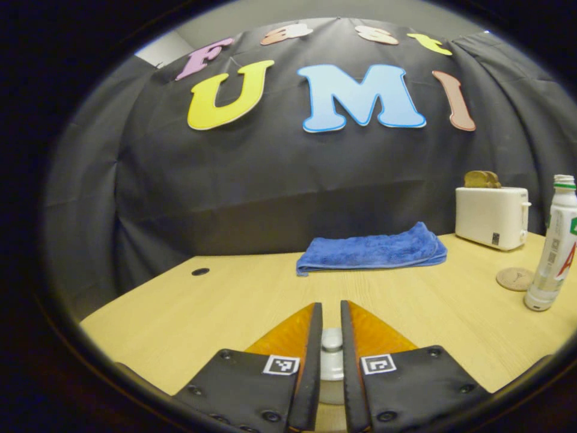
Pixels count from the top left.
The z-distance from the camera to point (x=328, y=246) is 20 in.
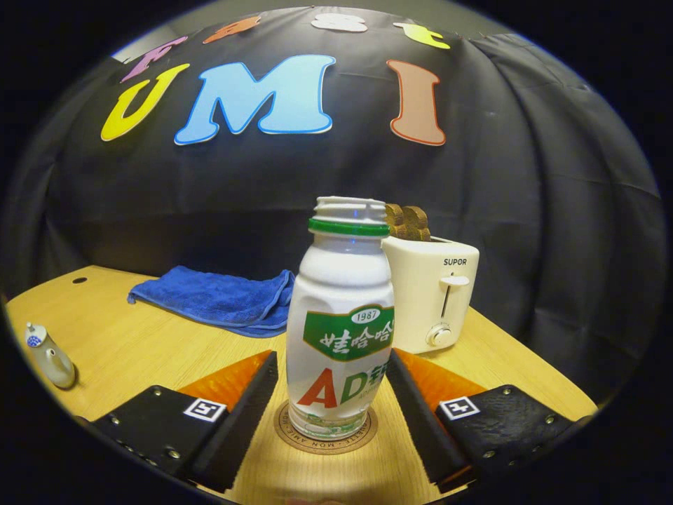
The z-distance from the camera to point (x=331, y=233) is 3 in.
